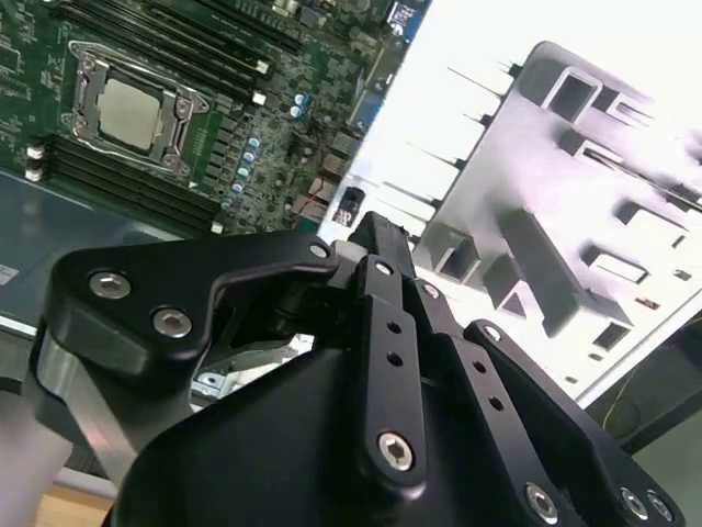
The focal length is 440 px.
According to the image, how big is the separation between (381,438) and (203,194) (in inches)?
13.09

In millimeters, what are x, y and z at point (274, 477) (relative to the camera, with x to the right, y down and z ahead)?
(-11, 31, 61)

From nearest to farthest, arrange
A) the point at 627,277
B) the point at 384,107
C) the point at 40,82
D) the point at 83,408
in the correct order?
the point at 83,408
the point at 384,107
the point at 40,82
the point at 627,277

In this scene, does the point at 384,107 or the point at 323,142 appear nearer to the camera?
the point at 384,107

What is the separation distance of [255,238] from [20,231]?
0.983 ft

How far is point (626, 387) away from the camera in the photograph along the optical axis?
1.63 m

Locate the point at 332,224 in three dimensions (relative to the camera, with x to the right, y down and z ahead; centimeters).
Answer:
(-0.8, -1.7, 20.5)

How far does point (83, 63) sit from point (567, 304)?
0.37m

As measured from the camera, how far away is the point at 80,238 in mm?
333

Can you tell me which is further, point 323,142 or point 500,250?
point 500,250

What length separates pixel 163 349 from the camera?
6.8 centimetres

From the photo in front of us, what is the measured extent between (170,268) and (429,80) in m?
0.13

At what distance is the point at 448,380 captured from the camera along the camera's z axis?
9.5 cm

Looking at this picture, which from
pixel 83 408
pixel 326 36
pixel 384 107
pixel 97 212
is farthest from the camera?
pixel 97 212

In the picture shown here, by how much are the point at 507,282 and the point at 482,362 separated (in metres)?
0.30

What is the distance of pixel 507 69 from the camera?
0.32 meters

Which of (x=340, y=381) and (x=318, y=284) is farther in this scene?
(x=318, y=284)

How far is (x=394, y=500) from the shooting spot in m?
0.06

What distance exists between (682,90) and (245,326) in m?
0.38

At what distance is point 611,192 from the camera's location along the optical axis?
1.182ft

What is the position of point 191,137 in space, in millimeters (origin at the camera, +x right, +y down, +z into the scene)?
(-123, -95, 337)

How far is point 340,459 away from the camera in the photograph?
0.07 meters

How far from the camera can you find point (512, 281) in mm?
373
